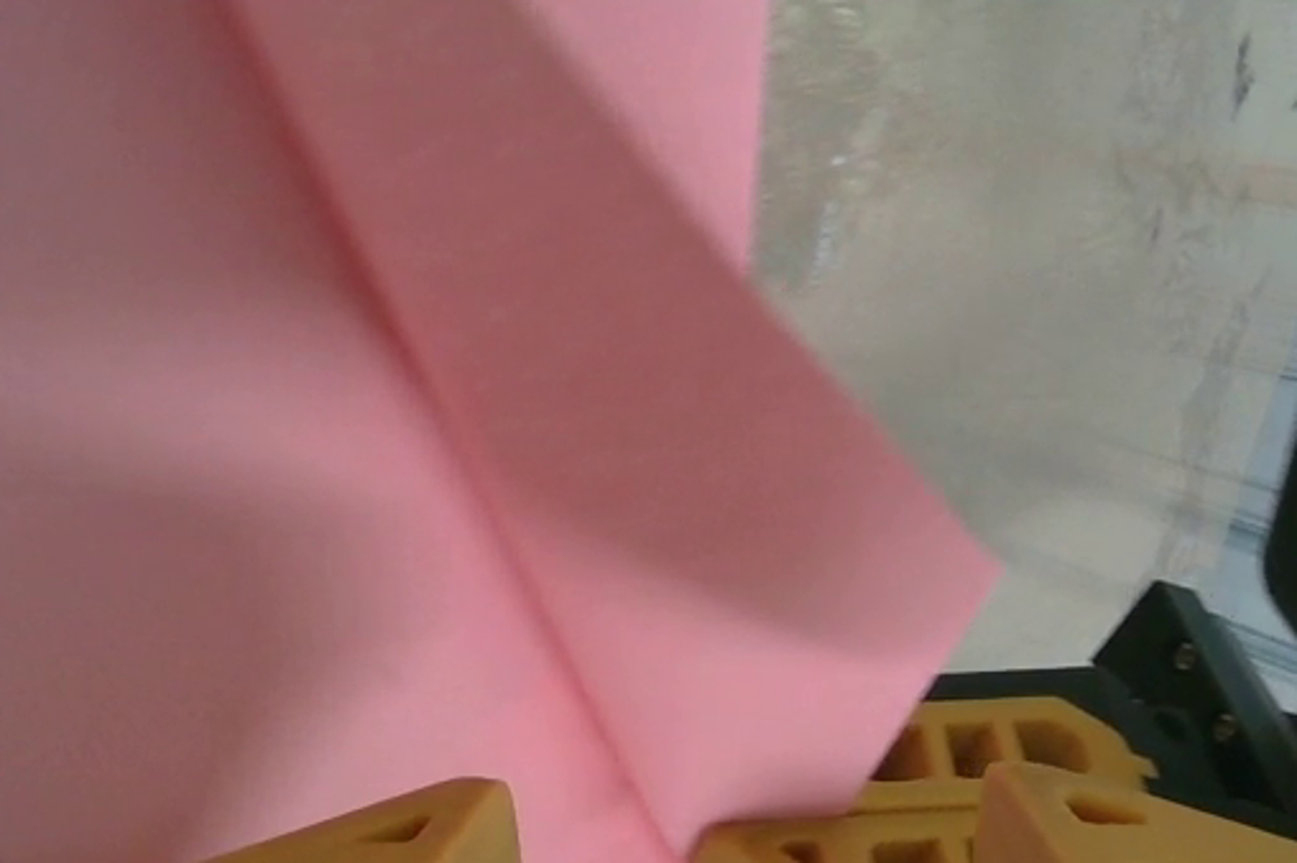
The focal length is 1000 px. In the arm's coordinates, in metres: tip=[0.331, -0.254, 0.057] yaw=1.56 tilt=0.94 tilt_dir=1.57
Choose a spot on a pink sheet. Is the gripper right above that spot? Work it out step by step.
Pink sheet: at (261, 583)
Where the gripper would land: (452, 650)
Error right in the picture ~ -0.019 m
Error up in the picture ~ 0.020 m
Picture right, in the arm's axes = (cos(yaw), sin(yaw)) = (cos(1.56), sin(1.56)) = (0.011, 1.000)
Picture up, in the arm's axes = (-sin(yaw), cos(yaw)) = (-1.000, 0.011)
Move = error right * picture right + error up * picture up = -0.019 * (0.011, 1.000) + 0.020 * (-1.000, 0.011) = (-0.020, -0.019) m
Goal = tip + move = (0.331, -0.254) + (-0.020, -0.019) = (0.311, -0.273) m
Distance to move = sqrt((-0.020)**2 + (-0.019)**2) = 0.028 m
Lined up (within 0.02 m)? 0.028 >= 0.02, so no
